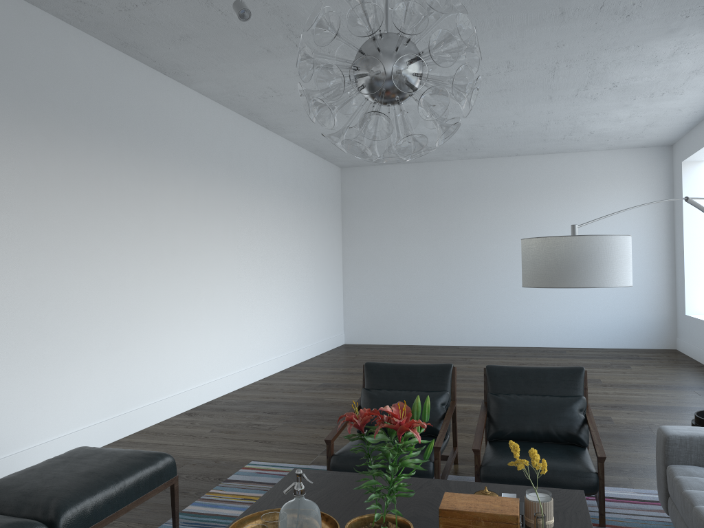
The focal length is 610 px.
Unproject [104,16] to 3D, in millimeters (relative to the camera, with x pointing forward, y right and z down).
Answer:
(4432, -1797, -1797)

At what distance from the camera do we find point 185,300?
6024 mm

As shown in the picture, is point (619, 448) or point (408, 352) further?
point (408, 352)

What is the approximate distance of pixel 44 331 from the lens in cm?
425

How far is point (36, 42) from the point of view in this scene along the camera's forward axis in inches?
167

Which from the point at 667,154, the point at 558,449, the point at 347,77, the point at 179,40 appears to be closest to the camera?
the point at 347,77

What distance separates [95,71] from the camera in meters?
4.82

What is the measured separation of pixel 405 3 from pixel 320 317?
851 cm

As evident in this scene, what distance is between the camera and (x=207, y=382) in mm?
6406

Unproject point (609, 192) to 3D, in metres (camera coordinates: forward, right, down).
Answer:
(9.91, 4.19, -1.16)

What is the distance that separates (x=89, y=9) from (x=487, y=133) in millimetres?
5625

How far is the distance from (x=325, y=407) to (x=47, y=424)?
2.58m

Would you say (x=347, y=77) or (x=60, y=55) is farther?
(x=60, y=55)

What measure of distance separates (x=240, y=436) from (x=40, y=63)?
3.18 metres

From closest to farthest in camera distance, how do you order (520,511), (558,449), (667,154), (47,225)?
(520,511) → (558,449) → (47,225) → (667,154)

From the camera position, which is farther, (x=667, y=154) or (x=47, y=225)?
(x=667, y=154)

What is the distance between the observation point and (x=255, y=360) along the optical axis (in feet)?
24.7

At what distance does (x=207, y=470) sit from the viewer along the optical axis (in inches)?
164

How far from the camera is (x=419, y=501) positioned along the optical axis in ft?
8.13

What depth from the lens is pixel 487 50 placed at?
5265 mm

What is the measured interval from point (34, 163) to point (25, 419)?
1739 mm

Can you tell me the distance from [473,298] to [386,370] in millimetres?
6523

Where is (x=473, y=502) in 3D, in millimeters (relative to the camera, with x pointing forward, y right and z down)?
(2218, 441, 867)
